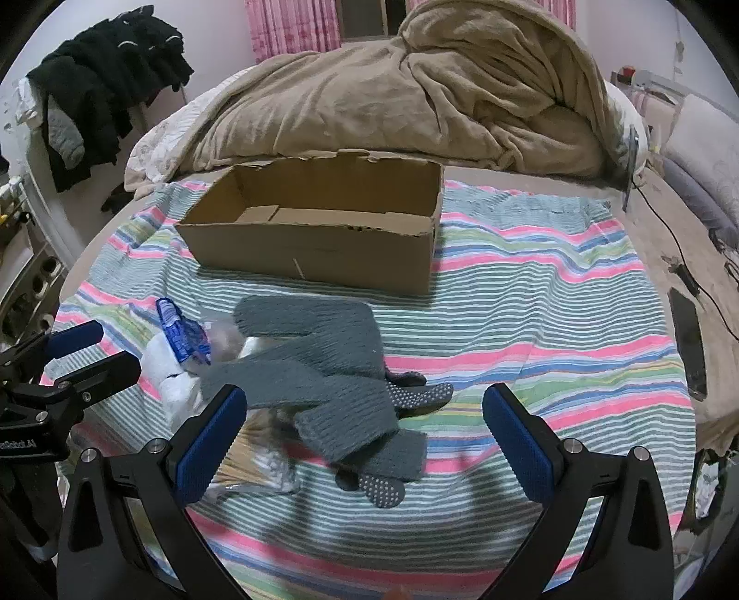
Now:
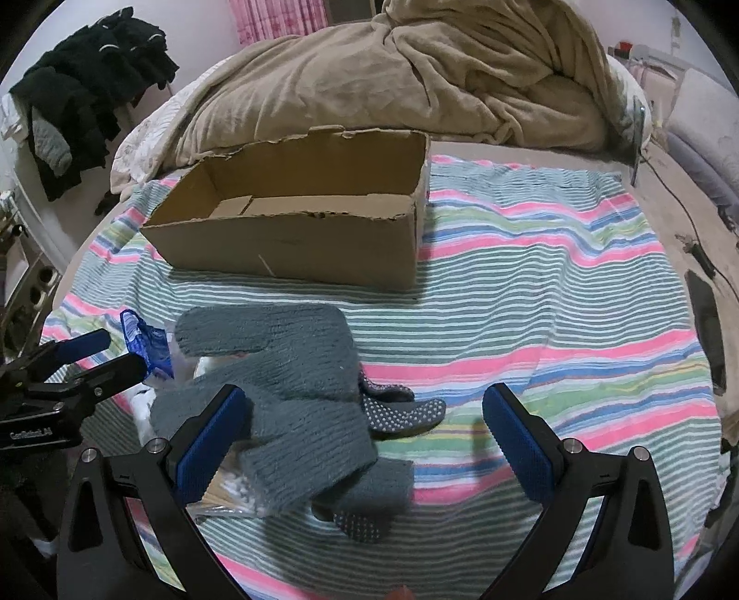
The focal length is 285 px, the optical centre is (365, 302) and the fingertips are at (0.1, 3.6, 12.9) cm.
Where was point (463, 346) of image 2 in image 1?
[466, 342]
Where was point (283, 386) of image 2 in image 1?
[326, 364]
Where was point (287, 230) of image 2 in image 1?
[322, 239]
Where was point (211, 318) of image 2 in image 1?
[266, 305]
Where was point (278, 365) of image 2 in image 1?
[322, 347]
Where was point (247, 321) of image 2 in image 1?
[297, 309]
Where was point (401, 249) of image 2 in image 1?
[421, 261]
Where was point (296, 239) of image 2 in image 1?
[333, 247]
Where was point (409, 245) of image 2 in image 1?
[428, 258]
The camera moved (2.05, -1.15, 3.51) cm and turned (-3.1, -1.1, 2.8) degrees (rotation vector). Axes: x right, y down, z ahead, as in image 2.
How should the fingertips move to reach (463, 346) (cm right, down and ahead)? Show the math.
Match in image 1: (466, 342)
Lens distortion: small
Without the rotation = (466, 342) rotated by (3.1, 1.1, -2.8) degrees = (473, 322)
Shift in y = 322 - 346 = -24 px
Pixels from centre = 322 - 302 = 20 px
Depth = (focal length · move down - pixels from centre · move ahead) / shift = (285 · (-1.15) - 20 · 3.51) / (-24) = (-327.75 - 70.2) / (-24) = -397.95 / (-24) = 16.6 cm
Right of the camera ≈ 6.0 cm
Down from the camera ≈ 2.7 cm
Offset = (right, down, depth) - fingertips = (6.0, 2.7, 16.6) - (0.1, 3.6, 12.9) = (5.9, -0.9, 3.7) cm
Is that point where the fingertips would close? no
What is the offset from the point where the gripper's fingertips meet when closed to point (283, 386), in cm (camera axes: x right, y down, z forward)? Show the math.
Match in image 1: (326, 364)
Lens distortion: small
Without the rotation = (326, 364) rotated by (3.1, 1.1, -2.8) degrees = (335, 350)
Shift in x = 335 - 283 = 52 px
Pixels from centre = 335 - 365 = -30 px
Depth = (focal length · move right - pixels from centre · move ahead) / shift = (285 · 2.05 - (-30) · 3.51) / 52 = (584.25 - (-105.3)) / 52 = 689.55 / 52 = 13.3 cm
Right of the camera ≈ -4.0 cm
Down from the camera ≈ 4.2 cm
Offset = (right, down, depth) - fingertips = (-4.0, 4.2, 13.3) - (0.1, 3.6, 12.9) = (-4.1, 0.6, 0.4) cm
Is that point where the fingertips would close? maybe
